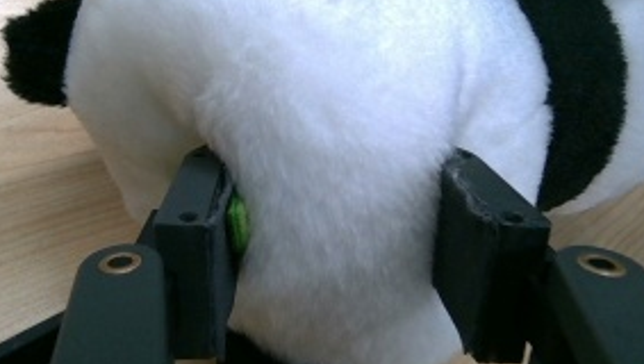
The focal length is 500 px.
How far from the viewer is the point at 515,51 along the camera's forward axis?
4.83 inches

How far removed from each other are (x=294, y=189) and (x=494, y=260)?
33 mm

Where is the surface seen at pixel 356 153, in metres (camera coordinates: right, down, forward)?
(0.006, -0.005, 0.085)

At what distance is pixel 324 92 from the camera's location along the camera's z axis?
8.4cm

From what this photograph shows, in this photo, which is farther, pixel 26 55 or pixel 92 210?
pixel 92 210

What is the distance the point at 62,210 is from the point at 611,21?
17.1 centimetres

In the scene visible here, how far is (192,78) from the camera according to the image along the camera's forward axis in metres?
0.088

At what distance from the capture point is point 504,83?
0.110 meters

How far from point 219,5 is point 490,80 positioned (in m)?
0.056

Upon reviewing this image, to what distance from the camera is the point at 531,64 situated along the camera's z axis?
127 millimetres

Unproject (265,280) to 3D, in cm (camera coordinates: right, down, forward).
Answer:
(-1.0, 1.8, 8.7)

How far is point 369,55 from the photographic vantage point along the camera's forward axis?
8.7cm

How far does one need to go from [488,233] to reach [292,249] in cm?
3.2

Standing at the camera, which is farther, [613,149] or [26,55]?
[613,149]

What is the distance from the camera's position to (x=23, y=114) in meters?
0.169

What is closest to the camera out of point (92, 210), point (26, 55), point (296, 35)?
point (296, 35)

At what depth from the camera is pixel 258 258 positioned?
0.087m

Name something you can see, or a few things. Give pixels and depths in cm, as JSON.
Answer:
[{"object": "panda", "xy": [331, 96], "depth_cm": 8.4}]
